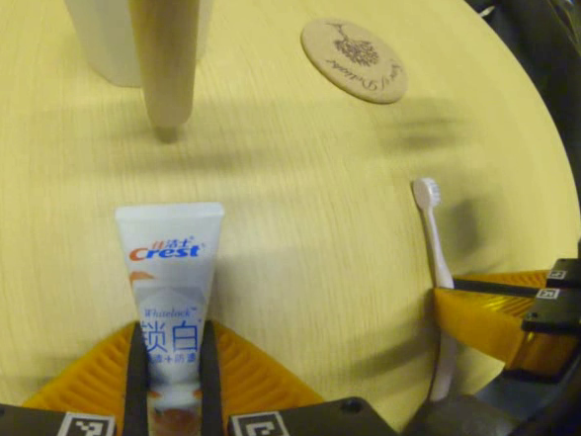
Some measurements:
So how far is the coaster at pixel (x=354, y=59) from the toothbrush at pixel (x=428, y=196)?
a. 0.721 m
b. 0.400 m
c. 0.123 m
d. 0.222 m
c
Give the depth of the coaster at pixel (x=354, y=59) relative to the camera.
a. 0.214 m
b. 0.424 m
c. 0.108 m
a
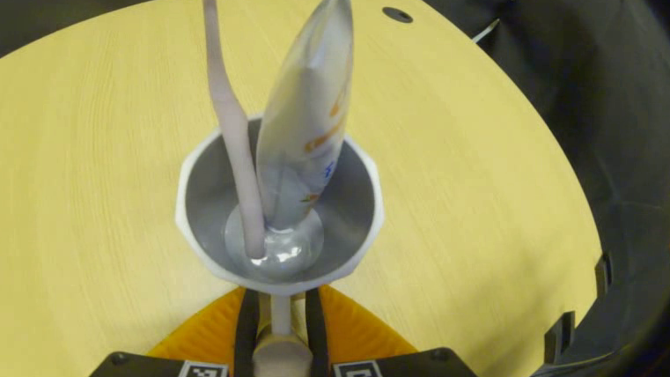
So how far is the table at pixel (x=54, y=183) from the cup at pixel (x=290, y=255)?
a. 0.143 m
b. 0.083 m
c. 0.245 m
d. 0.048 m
c
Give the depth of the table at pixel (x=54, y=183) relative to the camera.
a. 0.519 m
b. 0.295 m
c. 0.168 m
c
